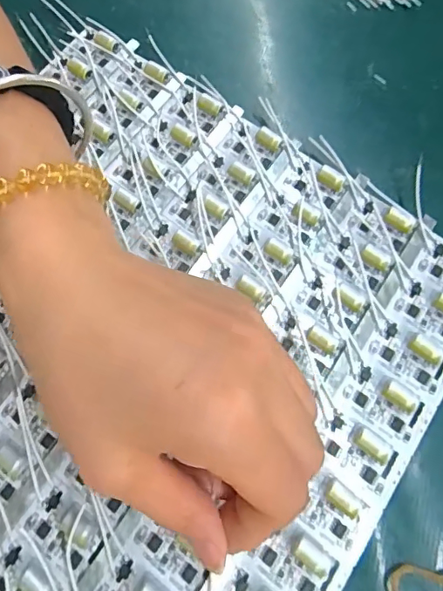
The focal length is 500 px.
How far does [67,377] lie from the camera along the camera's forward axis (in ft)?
0.491

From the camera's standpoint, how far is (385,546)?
8.31 inches

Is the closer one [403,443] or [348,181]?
[403,443]

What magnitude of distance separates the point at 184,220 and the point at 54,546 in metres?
0.141

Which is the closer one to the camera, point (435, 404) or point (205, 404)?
point (205, 404)

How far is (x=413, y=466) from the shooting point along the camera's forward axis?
219mm

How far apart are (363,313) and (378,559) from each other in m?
0.089

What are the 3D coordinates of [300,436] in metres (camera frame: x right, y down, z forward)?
(0.023, 0.042, 0.172)

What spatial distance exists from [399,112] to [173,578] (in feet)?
0.773

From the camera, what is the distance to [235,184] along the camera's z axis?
0.241m

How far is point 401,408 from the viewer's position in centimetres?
22.2

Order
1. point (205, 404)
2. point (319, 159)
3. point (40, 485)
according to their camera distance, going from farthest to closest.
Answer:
point (319, 159), point (40, 485), point (205, 404)

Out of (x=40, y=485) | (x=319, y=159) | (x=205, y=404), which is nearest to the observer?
(x=205, y=404)

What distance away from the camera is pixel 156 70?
0.248 m

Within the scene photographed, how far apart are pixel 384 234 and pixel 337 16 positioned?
0.134 metres

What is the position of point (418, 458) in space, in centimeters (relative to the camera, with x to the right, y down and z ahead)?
(7.4, 6.0, 22.0)

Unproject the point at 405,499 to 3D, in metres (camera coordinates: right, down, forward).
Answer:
(0.067, 0.074, 0.216)

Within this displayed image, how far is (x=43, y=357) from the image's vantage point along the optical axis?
15.3 cm

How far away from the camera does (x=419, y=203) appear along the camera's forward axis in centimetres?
24.0

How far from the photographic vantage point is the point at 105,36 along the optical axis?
0.252 meters

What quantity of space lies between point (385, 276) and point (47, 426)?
159mm

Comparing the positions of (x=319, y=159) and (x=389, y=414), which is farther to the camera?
(x=319, y=159)
